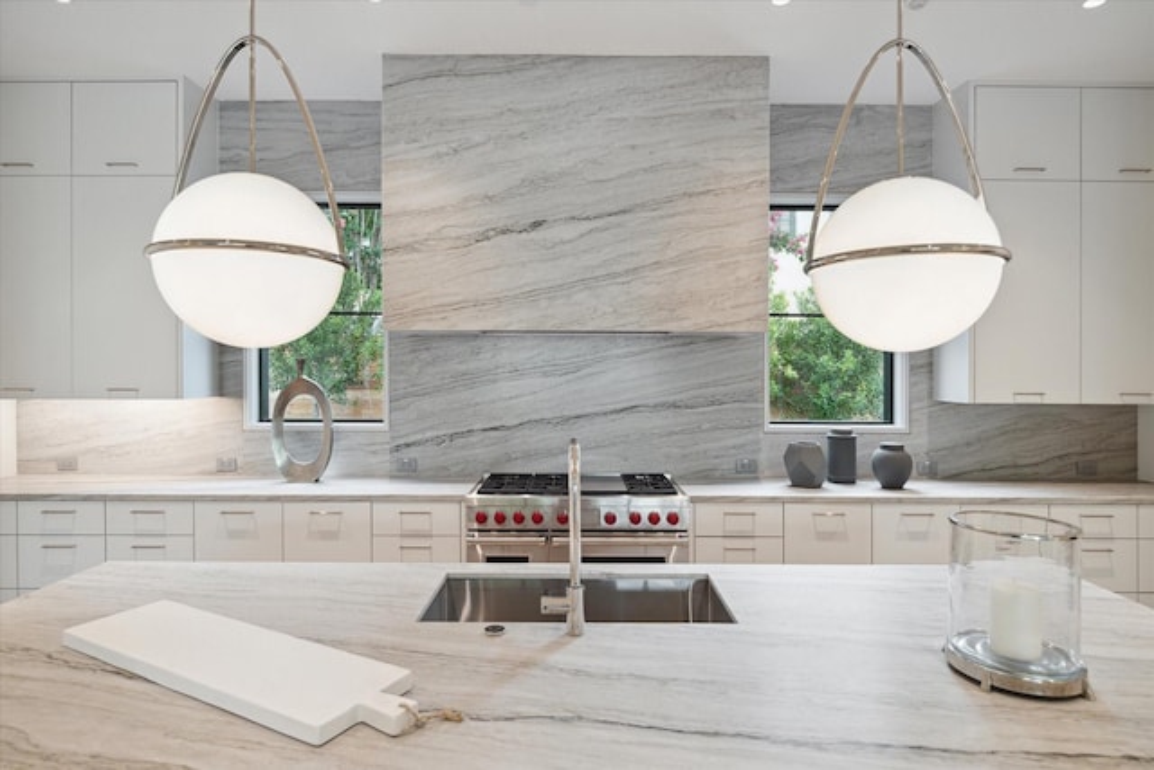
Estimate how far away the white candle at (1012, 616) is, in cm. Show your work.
Edges: (1016, 581), (1016, 661)
Physical size ≈ 13.6 cm
Size in the image = 661 - 581 = 80 px
Focal length ≈ 690 px
Depth = focal length · physical size / size in the image = 690 · 13.6 / 80 = 117.3 cm
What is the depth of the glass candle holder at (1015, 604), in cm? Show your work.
Edges: (1013, 511), (1014, 694)
Physical size ≈ 31.5 cm
Size in the image = √((1014 - 1013)² + (694 - 511)²) = 183 px
Depth = focal length · physical size / size in the image = 690 · 31.5 / 183 = 118.8 cm
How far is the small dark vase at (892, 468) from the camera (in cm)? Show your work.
Edges: (892, 441), (892, 490)
Physical size ≈ 22.4 cm
Size in the image = 490 - 441 = 49 px
Depth = focal length · physical size / size in the image = 690 · 22.4 / 49 = 315.4 cm
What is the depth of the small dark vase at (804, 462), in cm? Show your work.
Edges: (804, 441), (804, 488)
Physical size ≈ 22.3 cm
Size in the image = 488 - 441 = 47 px
Depth = focal length · physical size / size in the image = 690 · 22.3 / 47 = 327.4 cm
